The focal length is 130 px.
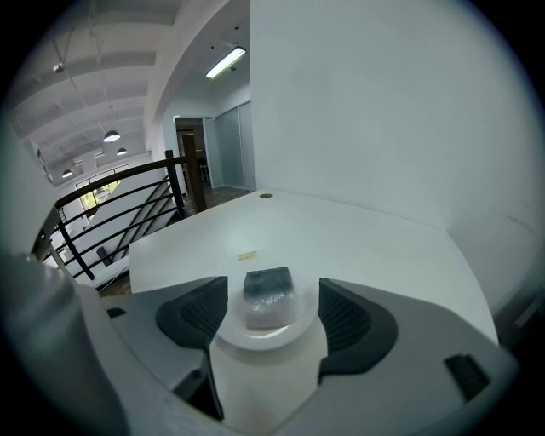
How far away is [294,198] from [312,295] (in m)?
0.412

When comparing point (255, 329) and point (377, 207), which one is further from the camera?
point (377, 207)

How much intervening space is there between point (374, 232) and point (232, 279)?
35.0cm

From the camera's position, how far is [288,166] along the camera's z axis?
56.2 cm

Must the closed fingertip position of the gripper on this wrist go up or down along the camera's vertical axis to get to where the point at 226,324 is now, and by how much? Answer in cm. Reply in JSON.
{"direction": "down", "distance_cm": 8.0}

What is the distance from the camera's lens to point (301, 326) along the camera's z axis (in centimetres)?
12.3

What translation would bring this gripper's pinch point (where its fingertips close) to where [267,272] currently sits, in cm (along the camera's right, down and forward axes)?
(0.3, 2.9, 6.8)

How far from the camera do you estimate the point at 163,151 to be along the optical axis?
115.01 inches

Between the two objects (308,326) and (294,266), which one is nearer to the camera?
(308,326)

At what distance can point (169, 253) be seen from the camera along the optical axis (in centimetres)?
24.6

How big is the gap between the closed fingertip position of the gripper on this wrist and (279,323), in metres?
0.077

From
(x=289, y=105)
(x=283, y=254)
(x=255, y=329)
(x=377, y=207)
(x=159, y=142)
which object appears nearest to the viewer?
(x=255, y=329)

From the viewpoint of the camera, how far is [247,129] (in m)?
3.217

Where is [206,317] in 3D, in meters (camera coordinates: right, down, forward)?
(-0.038, 0.061, 0.060)

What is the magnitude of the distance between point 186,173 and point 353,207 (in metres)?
1.839

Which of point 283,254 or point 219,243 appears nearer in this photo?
point 283,254

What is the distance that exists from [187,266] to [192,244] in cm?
7.4

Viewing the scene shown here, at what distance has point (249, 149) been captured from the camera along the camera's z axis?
349.1 cm

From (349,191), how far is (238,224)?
1.343 ft

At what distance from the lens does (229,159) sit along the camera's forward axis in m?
4.234

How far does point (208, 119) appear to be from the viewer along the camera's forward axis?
3.700 meters

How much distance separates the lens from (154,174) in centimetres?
187.3

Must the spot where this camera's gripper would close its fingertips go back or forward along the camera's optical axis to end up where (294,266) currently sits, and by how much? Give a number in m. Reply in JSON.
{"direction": "forward", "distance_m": 0.106}

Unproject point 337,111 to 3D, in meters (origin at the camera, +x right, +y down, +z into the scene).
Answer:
(0.234, -0.364, 0.343)

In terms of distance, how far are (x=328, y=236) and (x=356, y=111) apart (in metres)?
0.422

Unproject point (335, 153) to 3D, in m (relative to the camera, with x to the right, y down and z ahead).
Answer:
(0.239, -0.227, 0.413)

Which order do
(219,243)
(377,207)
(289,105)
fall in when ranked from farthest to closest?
(289,105)
(377,207)
(219,243)
